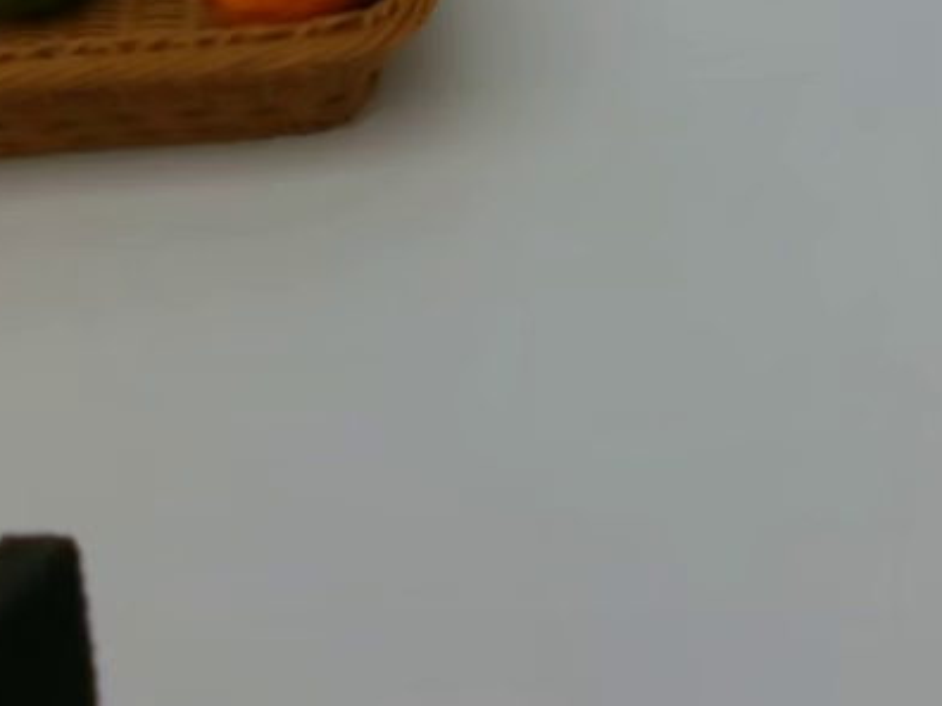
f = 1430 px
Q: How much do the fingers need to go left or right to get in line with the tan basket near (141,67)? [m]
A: It comes to 0.134 m to the left.
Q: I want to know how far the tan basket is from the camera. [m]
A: It's roughly 0.485 m from the lens.
